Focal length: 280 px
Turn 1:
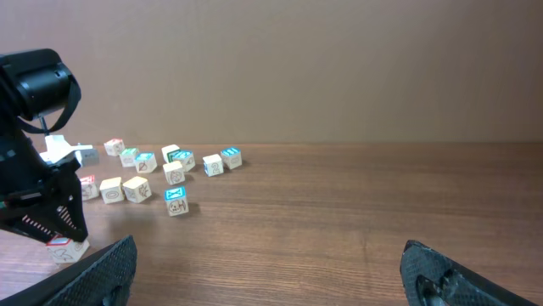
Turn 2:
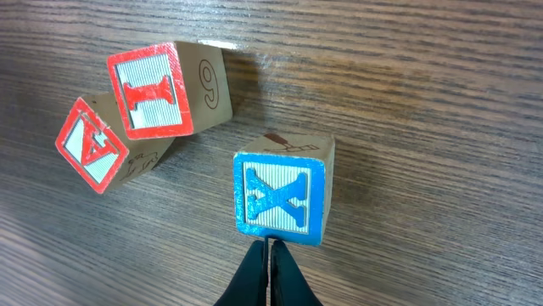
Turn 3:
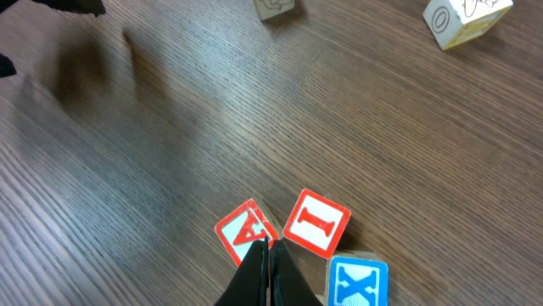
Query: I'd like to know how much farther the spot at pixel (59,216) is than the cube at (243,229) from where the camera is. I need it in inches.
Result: roughly 2.2 inches
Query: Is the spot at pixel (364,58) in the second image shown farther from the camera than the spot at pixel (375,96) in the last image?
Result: no
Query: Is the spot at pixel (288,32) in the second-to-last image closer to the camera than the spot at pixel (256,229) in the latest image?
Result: yes
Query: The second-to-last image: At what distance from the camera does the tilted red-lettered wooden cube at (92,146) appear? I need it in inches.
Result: roughly 4.3 inches
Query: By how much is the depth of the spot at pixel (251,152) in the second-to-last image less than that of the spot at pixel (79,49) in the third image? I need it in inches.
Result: 6.1 inches
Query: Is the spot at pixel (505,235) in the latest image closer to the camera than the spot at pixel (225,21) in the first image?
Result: yes
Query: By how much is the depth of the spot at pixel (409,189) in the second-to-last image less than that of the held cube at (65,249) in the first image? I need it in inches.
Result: 9.0 inches
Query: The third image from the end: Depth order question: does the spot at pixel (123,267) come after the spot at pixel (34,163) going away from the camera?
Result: no
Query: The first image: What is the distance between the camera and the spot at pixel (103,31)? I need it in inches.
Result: roughly 22.9 inches
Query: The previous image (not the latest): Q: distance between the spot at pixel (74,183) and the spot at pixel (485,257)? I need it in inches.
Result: roughly 8.2 inches
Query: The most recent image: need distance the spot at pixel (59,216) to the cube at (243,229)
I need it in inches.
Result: roughly 6.3 inches
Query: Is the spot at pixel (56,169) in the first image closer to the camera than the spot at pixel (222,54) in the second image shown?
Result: no
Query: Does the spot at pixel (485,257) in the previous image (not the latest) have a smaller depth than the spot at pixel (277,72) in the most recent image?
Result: yes
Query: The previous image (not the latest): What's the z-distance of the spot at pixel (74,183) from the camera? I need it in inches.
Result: roughly 6.4 inches
